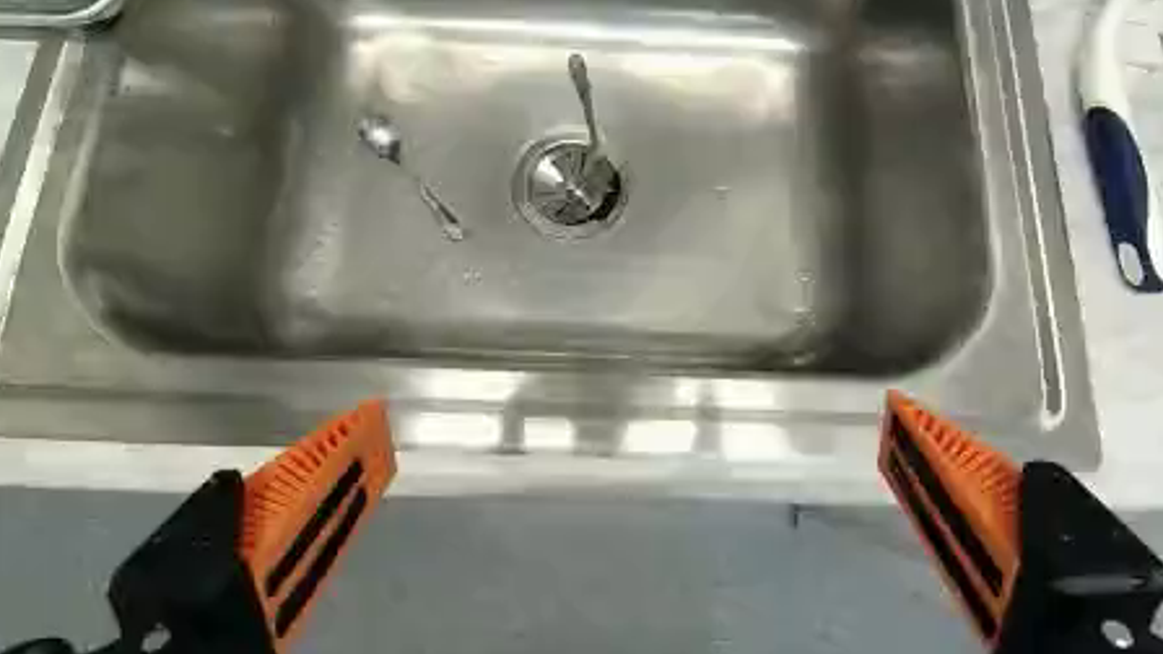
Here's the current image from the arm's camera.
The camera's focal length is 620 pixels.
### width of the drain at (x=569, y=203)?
Around 11cm

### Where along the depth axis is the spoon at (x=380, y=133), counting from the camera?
Around 58cm

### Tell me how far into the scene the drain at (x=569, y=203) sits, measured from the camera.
Around 59cm

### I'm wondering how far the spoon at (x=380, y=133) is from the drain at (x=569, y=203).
Around 19cm

